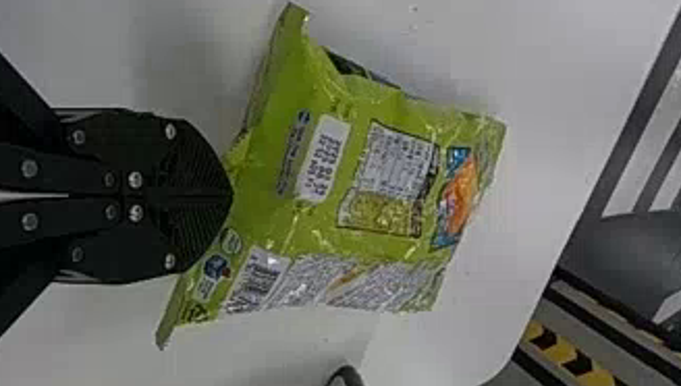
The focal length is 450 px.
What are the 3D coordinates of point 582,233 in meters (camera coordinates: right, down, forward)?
(1.529, 0.257, 2.756)

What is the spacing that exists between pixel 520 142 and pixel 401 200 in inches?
7.80

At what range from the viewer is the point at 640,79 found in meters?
0.489

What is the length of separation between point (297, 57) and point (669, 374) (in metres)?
2.260

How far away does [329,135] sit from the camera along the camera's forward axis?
0.721 feet

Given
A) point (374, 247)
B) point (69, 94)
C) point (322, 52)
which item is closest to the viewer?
point (69, 94)

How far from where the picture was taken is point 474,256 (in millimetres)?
448

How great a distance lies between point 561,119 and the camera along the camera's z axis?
1.411 feet

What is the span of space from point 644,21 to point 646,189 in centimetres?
331.2

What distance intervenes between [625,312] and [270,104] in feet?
8.664

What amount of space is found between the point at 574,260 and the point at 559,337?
0.875 meters

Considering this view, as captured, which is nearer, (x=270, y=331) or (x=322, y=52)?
(x=322, y=52)

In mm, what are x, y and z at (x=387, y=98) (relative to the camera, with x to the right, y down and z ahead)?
(25, -50, 236)

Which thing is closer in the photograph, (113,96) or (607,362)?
(113,96)

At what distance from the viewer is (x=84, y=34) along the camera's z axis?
0.184 metres

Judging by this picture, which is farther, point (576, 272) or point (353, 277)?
point (576, 272)

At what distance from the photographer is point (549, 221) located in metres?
0.516

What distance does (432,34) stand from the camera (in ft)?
0.946

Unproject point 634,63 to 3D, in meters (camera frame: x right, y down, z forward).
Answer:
(0.317, -0.140, 0.466)

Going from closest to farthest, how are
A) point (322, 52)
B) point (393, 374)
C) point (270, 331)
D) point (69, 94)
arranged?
1. point (69, 94)
2. point (322, 52)
3. point (270, 331)
4. point (393, 374)

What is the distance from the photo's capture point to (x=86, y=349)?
9.66 inches

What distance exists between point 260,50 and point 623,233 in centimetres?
376.6

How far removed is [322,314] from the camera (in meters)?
0.347
